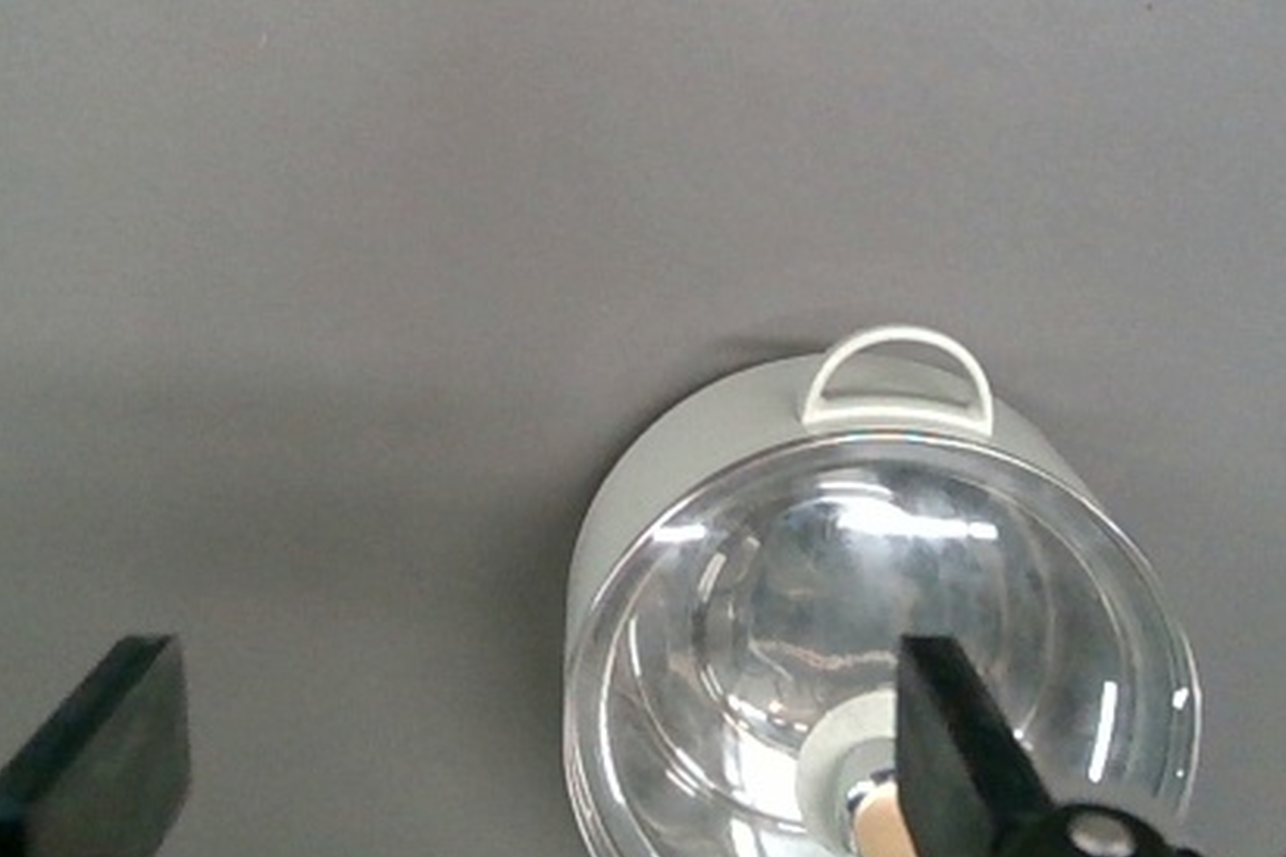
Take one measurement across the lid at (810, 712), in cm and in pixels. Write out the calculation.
Physical size ≈ 23.4 cm
Edges: (584, 830), (1131, 546)
Size in the image = √((1131 - 584)² + (830 - 546)²) = 616 px
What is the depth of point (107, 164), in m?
0.564
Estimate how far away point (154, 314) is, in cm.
57.4
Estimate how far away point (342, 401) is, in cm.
57.9
